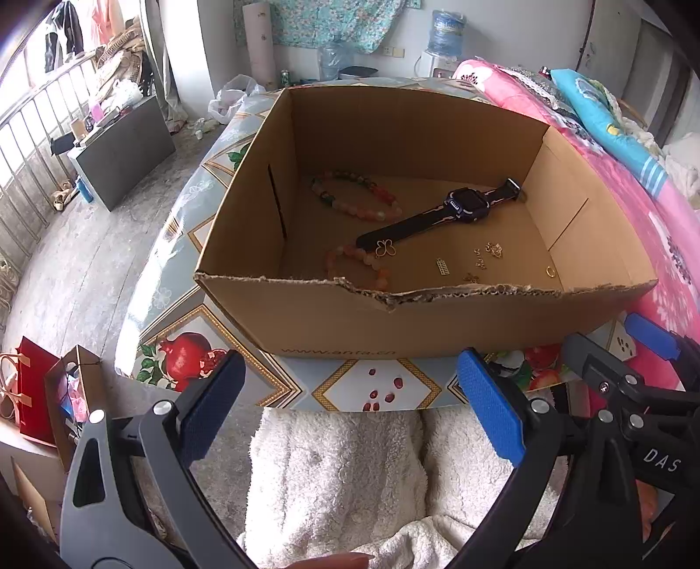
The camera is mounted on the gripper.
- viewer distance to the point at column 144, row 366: 17.6 centimeters.
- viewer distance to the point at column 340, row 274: 23.0 centimeters.
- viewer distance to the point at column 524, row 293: 9.8 centimeters.
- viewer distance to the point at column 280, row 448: 18.3 centimeters.
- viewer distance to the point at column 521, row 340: 16.6 centimeters.
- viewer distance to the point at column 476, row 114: 22.5 centimeters.
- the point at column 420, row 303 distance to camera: 10.4 centimeters.
